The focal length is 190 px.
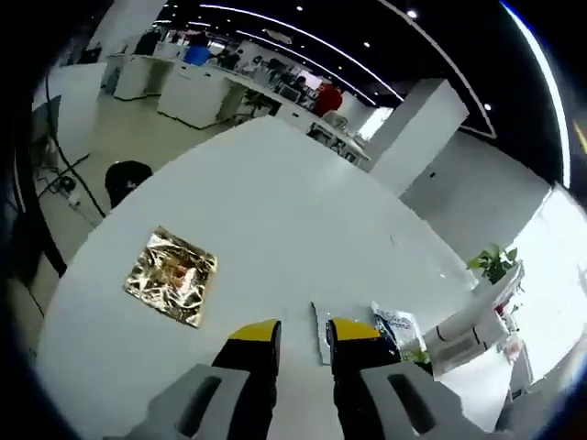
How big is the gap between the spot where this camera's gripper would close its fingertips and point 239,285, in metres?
0.058

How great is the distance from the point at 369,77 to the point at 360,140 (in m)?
2.153

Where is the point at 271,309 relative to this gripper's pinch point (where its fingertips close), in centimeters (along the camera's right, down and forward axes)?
(-2.4, 1.5, 2.9)

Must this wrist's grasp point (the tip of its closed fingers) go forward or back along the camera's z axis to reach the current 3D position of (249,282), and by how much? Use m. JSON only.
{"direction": "forward", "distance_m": 0.036}

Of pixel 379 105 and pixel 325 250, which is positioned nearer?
pixel 325 250

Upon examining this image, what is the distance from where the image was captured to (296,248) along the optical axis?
0.741 feet

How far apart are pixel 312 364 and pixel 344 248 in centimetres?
18.2

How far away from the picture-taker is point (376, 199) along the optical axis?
64.2 cm

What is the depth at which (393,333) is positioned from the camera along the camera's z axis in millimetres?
197

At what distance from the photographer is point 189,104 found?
164.7cm

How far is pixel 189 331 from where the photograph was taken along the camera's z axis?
10.3 cm

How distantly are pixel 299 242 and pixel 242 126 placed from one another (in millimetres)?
393

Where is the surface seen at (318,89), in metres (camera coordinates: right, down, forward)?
(0.372, -3.320, 3.603)

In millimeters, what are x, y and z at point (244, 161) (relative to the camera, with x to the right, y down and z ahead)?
(-100, -121, 307)

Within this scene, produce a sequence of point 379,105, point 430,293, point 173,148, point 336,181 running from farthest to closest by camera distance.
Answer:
point 379,105 → point 173,148 → point 336,181 → point 430,293

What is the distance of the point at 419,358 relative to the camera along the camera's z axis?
18.3cm

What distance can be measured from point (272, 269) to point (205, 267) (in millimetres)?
66

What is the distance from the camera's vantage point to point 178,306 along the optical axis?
11.0cm

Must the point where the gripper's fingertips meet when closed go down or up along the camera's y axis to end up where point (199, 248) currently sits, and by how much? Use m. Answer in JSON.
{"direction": "up", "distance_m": 0.036}

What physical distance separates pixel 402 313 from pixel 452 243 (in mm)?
2706

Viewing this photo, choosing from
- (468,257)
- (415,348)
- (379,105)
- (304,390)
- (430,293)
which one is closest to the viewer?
(304,390)

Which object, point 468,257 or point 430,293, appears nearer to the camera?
point 430,293

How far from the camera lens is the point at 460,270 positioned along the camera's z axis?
857 millimetres

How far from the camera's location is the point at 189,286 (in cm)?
12.6

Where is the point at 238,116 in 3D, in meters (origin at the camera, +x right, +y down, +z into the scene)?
(-1.101, -1.964, 2.747)

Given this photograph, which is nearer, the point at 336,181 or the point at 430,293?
the point at 430,293

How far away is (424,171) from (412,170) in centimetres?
91.7
